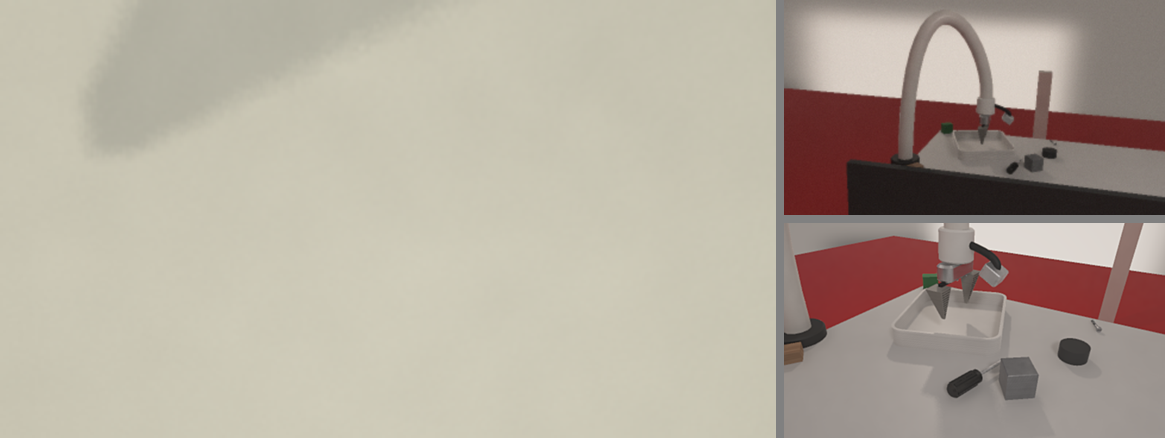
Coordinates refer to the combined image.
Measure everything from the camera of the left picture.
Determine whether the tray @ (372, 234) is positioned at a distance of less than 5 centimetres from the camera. no
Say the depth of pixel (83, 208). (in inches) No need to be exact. 5 inches
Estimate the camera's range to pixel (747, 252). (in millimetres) 132 millimetres
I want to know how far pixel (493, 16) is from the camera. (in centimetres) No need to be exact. 12 centimetres
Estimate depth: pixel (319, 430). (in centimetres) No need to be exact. 14 centimetres
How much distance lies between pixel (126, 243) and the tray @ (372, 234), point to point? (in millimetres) 26 millimetres
